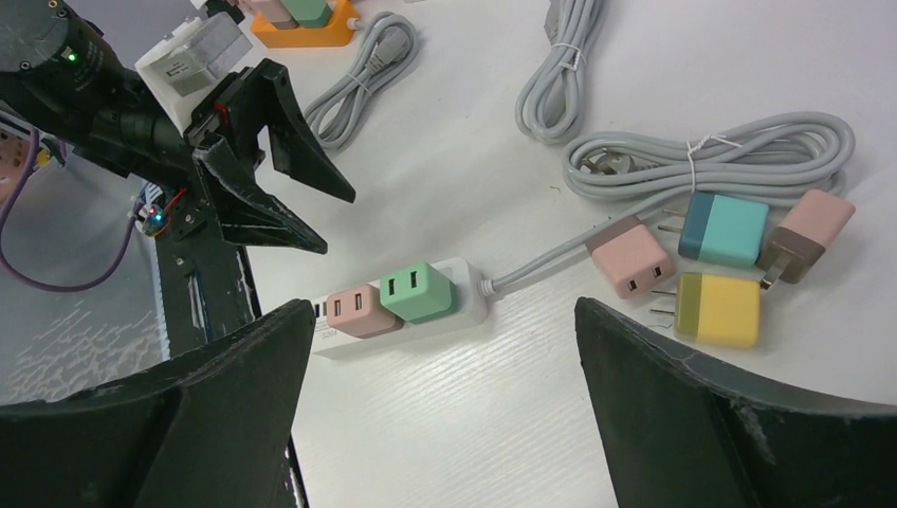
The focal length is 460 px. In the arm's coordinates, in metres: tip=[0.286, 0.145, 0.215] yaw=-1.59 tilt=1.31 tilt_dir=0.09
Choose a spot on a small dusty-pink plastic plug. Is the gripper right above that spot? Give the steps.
Small dusty-pink plastic plug: at (630, 256)
Where the gripper would land: (555, 384)
Offset right in the picture ≈ 0.064 m
Offset up in the picture ≈ 0.076 m
Picture right, in the arm's axes = (cos(yaw), sin(yaw)) = (cos(-1.59), sin(-1.59)) = (-0.019, -1.000)
Picture up, in the arm's axes = (-sin(yaw), cos(yaw)) = (1.000, -0.019)
Move = offset right × picture right + offset up × picture up = 0.064 × (-0.019, -1.000) + 0.076 × (1.000, -0.019) = (0.075, -0.065) m
Goal = tip + move = (0.286, 0.145) + (0.075, -0.065) = (0.361, 0.080) m
Length of the move = √(0.075² + (-0.065)²) = 0.099 m
Lined up (within 0.02 m)? 0.099 ≥ 0.02, so no
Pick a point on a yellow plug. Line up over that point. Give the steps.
Yellow plug: at (717, 298)
Where the gripper would land: (555, 384)
Offset right in the picture ≈ 0.109 m
Offset up in the picture ≈ 0.042 m
Picture right, in the arm's axes = (cos(yaw), sin(yaw)) = (cos(-1.59), sin(-1.59)) = (-0.019, -1.000)
Picture up, in the arm's axes = (-sin(yaw), cos(yaw)) = (1.000, -0.019)
Move = offset right × picture right + offset up × picture up = 0.109 × (-0.019, -1.000) + 0.042 × (1.000, -0.019) = (0.040, -0.110) m
Goal = tip + move = (0.286, 0.145) + (0.040, -0.110) = (0.326, 0.035) m
Length of the move = √(0.040² + (-0.110)²) = 0.117 m
Lined up to begin with (within 0.02 m)? 0.117 ≥ 0.02, so no
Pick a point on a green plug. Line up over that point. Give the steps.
Green plug: at (419, 296)
Where the gripper would land: (555, 384)
Offset right in the picture ≈ -0.074 m
Offset up in the picture ≈ 0.053 m
Picture right, in the arm's axes = (cos(yaw), sin(yaw)) = (cos(-1.59), sin(-1.59)) = (-0.019, -1.000)
Picture up, in the arm's axes = (-sin(yaw), cos(yaw)) = (1.000, -0.019)
Move = offset right × picture right + offset up × picture up = -0.074 × (-0.019, -1.000) + 0.053 × (1.000, -0.019) = (0.054, 0.073) m
Goal = tip + move = (0.286, 0.145) + (0.054, 0.073) = (0.340, 0.218) m
Length of the move = √(0.054² + 0.073²) = 0.091 m
Lined up to begin with (within 0.02 m)? 0.091 ≥ 0.02, so no
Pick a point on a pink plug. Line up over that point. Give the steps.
Pink plug: at (805, 233)
Where the gripper would land: (555, 384)
Offset right in the picture ≈ 0.158 m
Offset up in the picture ≈ 0.071 m
Picture right, in the arm's axes = (cos(yaw), sin(yaw)) = (cos(-1.59), sin(-1.59)) = (-0.019, -1.000)
Picture up, in the arm's axes = (-sin(yaw), cos(yaw)) = (1.000, -0.019)
Move = offset right × picture right + offset up × picture up = 0.158 × (-0.019, -1.000) + 0.071 × (1.000, -0.019) = (0.068, -0.159) m
Goal = tip + move = (0.286, 0.145) + (0.068, -0.159) = (0.354, -0.014) m
Length of the move = √(0.068² + (-0.159)²) = 0.173 m
Lined up to begin with (within 0.02 m)? 0.173 ≥ 0.02, so no
